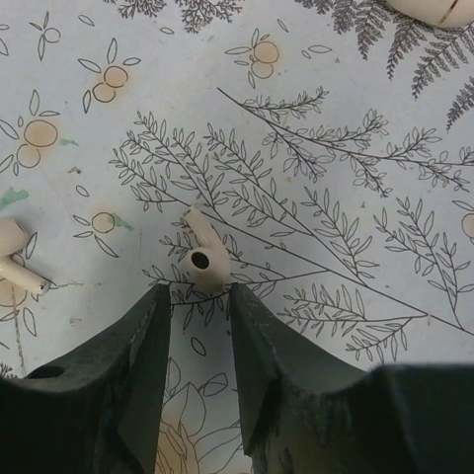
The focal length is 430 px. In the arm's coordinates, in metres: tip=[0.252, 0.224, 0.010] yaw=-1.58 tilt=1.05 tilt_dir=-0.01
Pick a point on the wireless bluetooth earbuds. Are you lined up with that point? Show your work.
Wireless bluetooth earbuds: at (204, 259)
Going straight down, the gripper lands at: (199, 295)
Offset right in the image ≈ 0.002 m
Offset up in the image ≈ 0.013 m
Image right, in the arm's axes = (cos(yaw), sin(yaw)) = (cos(-1.58), sin(-1.58)) = (-0.009, -1.000)
Image up, in the arm's axes = (-sin(yaw), cos(yaw)) = (1.000, -0.009)
Move = offset right × image right + offset up × image up = 0.002 × (-0.009, -1.000) + 0.013 × (1.000, -0.009) = (0.013, -0.002) m
New position = tip + move = (0.252, 0.224) + (0.013, -0.002) = (0.265, 0.222) m
Distance to move = √(0.013² + (-0.002)²) = 0.013 m
Lined up (within 0.02 m)? 0.013 < 0.02, so yes
